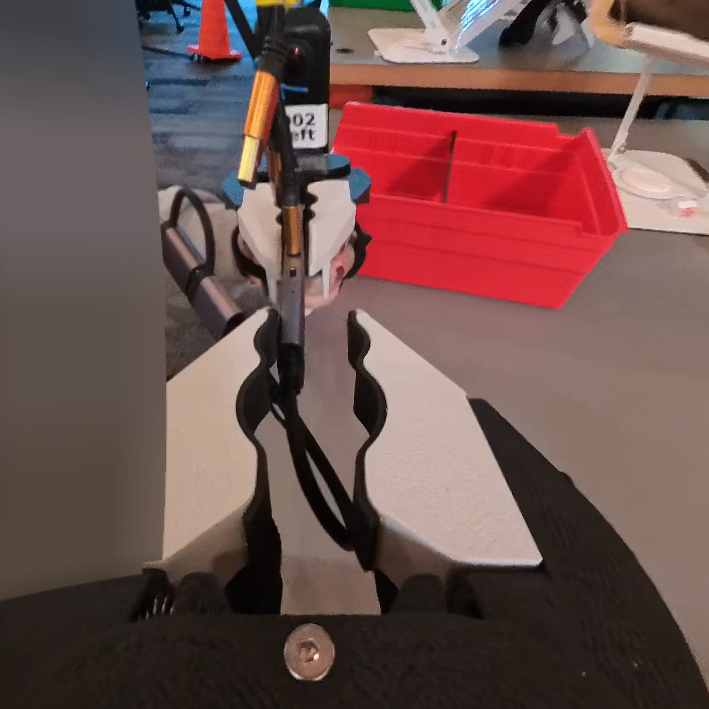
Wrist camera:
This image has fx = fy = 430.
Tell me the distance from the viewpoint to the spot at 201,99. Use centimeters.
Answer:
Approximately 274.1 cm
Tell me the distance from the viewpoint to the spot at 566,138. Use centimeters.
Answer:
Approximately 51.5 cm
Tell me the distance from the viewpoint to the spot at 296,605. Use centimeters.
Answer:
Approximately 25.9 cm
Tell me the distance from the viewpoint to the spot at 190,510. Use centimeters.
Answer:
Approximately 6.9 cm
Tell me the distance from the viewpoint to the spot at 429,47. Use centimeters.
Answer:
Approximately 80.0 cm
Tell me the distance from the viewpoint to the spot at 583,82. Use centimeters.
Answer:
Approximately 77.2 cm
